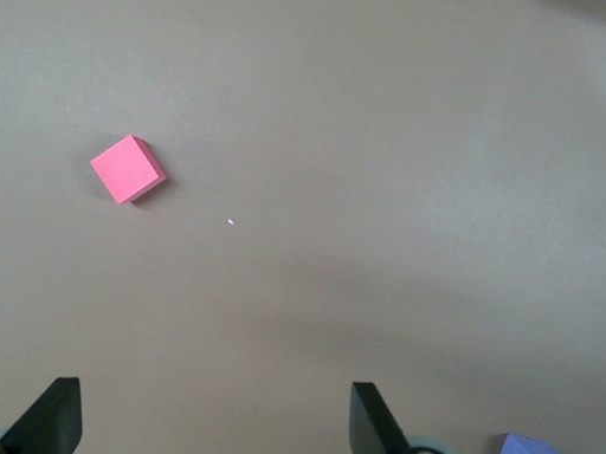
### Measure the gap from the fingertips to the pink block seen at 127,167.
43.3 cm.

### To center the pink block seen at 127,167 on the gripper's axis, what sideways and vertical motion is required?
13.2 cm to the left, then 10.6 cm up.

